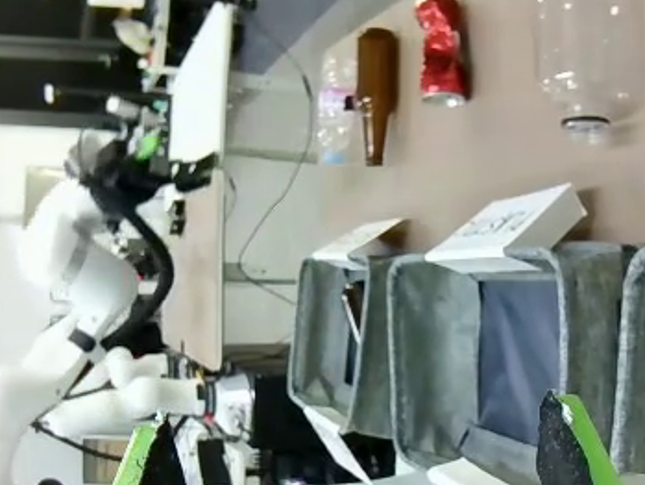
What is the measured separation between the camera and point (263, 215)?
106.98 inches

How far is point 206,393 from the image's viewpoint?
6.753ft

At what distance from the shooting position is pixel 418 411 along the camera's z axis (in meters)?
0.720

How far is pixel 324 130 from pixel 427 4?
0.368 m

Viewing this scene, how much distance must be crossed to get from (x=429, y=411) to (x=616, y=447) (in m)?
0.344

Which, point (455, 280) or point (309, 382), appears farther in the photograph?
point (309, 382)

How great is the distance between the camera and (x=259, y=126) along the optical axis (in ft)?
9.454

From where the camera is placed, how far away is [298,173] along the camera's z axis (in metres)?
2.860

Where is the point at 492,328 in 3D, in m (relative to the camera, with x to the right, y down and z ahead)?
(0.176, 0.088, 0.678)

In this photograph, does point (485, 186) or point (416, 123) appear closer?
point (485, 186)

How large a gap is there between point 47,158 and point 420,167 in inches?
215.00

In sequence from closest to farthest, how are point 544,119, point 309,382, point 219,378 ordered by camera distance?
point 544,119
point 309,382
point 219,378

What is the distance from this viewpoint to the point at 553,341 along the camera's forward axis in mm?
589

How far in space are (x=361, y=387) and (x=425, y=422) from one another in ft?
0.306

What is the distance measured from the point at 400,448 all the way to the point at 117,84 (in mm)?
5908

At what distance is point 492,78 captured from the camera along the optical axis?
0.713 meters

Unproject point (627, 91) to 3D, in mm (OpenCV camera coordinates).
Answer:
(258, -130, 523)

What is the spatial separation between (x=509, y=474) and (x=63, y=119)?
5.883 metres

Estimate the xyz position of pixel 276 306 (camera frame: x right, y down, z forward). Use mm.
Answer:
(-186, 256, 2699)

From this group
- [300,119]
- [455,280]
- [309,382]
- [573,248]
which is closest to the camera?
[573,248]

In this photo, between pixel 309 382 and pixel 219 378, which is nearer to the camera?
pixel 309 382

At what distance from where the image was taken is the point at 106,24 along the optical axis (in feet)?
19.754

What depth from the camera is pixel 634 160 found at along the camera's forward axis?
515 millimetres
